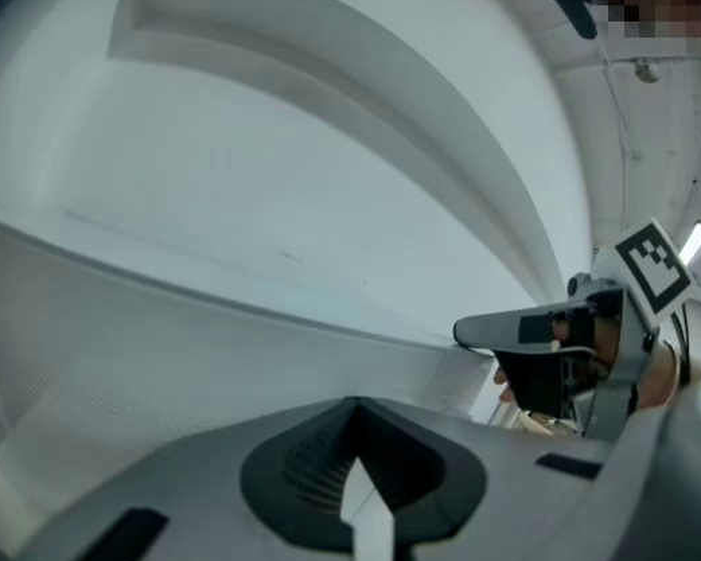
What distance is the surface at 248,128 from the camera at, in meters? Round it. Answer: around 0.31 meters
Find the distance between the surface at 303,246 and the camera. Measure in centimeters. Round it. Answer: around 40 centimeters
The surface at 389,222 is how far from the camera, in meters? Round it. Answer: around 0.48 meters
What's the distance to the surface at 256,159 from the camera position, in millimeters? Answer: around 333 millimeters
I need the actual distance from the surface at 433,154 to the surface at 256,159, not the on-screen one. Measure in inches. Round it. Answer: around 18 inches
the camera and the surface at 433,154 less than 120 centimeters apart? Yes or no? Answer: yes
